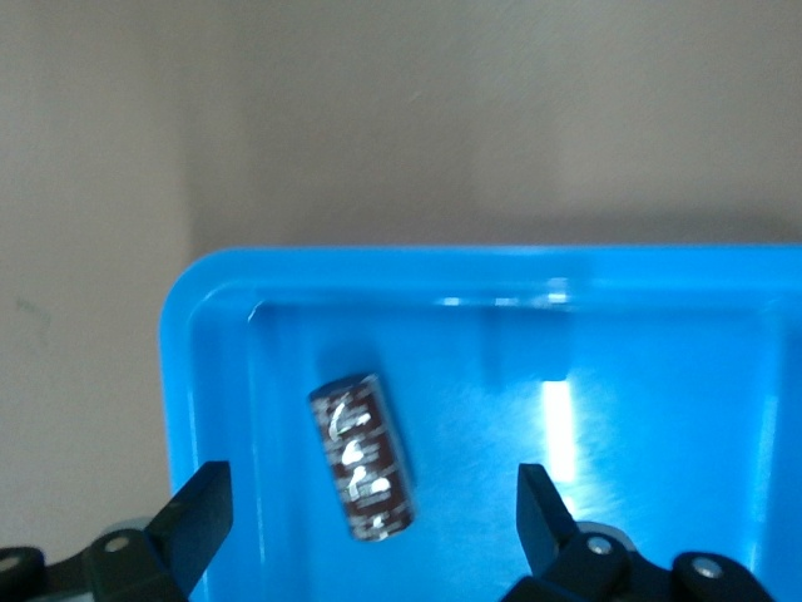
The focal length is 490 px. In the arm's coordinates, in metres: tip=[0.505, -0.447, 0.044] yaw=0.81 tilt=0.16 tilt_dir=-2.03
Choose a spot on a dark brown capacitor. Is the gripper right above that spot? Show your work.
Dark brown capacitor: at (362, 454)
Spot straight below the gripper: (392, 447)
Offset right in the picture ≈ -0.012 m
Offset up in the picture ≈ -0.002 m
Picture right, in the arm's axes = (cos(yaw), sin(yaw)) = (cos(0.81), sin(0.81)) = (0.689, 0.724)
Picture up, in the arm's axes = (-sin(yaw), cos(yaw)) = (-0.724, 0.689)
Move = offset right × picture right + offset up × picture up = -0.012 × (0.689, 0.724) + (-0.002) × (-0.724, 0.689) = (-0.007, -0.010) m
New position = tip + move = (0.505, -0.447) + (-0.007, -0.010) = (0.498, -0.457) m
Distance to move = √((-0.007)² + (-0.010)²) = 0.012 m
Lined up (within 0.02 m)? 0.012 < 0.02, so yes
